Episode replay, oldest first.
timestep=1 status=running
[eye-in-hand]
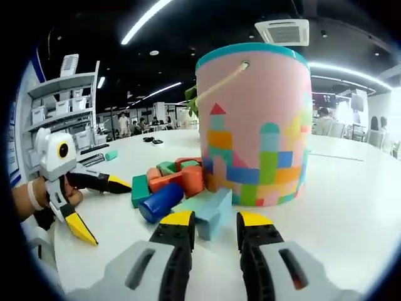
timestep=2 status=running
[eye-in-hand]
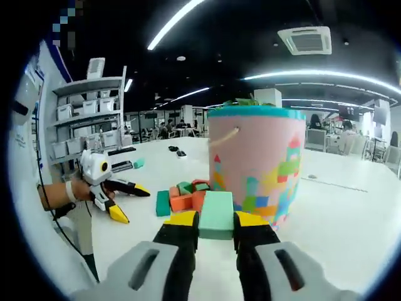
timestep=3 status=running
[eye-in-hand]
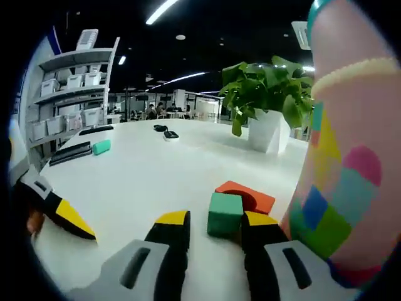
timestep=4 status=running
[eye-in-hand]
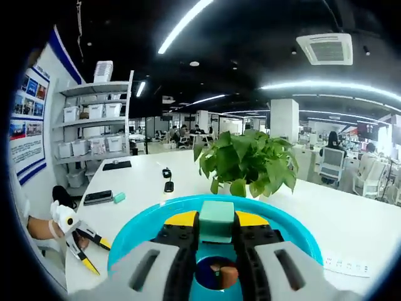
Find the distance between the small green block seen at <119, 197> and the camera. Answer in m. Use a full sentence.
The small green block seen at <119, 197> is at a depth of 0.443 meters.

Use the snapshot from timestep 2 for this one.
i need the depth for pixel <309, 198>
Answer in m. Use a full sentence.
Relative to the camera, pixel <309, 198> sits at a depth of 0.255 meters.

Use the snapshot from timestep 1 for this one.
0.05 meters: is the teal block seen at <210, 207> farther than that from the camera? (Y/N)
Y.

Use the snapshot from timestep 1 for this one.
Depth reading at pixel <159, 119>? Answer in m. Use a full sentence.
Seen from the camera, pixel <159, 119> lies at a depth of 5.416 meters.

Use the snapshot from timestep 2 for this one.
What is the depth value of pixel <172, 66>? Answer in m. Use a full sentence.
The distance between the camera and pixel <172, 66> comes out to 2.995 meters.

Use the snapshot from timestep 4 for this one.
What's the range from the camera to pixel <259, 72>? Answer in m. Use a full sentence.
Pixel <259, 72> appears at a camera distance of 2.842 meters.

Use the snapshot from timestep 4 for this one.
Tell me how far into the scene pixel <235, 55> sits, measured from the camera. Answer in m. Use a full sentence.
Pixel <235, 55> lies at roughly 2.196 meters from the camera.

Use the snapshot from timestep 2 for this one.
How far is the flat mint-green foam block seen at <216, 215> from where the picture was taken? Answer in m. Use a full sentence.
The image puts the flat mint-green foam block seen at <216, 215> at a depth of 0.107 meters.

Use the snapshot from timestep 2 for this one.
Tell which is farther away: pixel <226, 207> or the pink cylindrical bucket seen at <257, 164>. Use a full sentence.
Of pixel <226, 207> and the pink cylindrical bucket seen at <257, 164>, the one sitting further away is the pink cylindrical bucket seen at <257, 164>.

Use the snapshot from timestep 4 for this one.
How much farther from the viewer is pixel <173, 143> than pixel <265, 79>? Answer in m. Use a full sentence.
Behind pixel <265, 79>, at a greater camera distance, sits pixel <173, 143>, by 3.061 meters.

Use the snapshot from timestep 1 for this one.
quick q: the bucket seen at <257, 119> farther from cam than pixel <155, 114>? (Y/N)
N.

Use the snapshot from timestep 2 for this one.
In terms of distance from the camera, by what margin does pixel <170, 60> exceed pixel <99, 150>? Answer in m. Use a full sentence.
Subtracting the depth of pixel <99, 150> from that of pixel <170, 60> gives 1.195 meters.

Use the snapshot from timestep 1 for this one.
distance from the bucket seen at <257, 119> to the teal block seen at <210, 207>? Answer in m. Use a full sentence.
Taking depth into account, the bucket seen at <257, 119> and the teal block seen at <210, 207> are 0.097 meters apart.

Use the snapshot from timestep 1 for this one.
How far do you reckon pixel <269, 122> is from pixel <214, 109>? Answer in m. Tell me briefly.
Straight-line distance, pixel <269, 122> to pixel <214, 109>: 0.064 meters.

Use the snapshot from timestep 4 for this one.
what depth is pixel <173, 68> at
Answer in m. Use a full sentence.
Pixel <173, 68> is at a depth of 2.860 meters.

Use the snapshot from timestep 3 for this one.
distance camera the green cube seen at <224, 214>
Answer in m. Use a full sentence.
From where the picture was taken, the green cube seen at <224, 214> is about 0.096 meters away.

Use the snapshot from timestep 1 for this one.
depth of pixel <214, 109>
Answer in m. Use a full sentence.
The image puts pixel <214, 109> at a depth of 0.149 meters.

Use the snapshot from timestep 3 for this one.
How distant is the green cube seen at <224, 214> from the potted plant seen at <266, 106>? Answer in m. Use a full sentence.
Going straight from the potted plant seen at <266, 106> to the green cube seen at <224, 214> covers 0.314 meters.

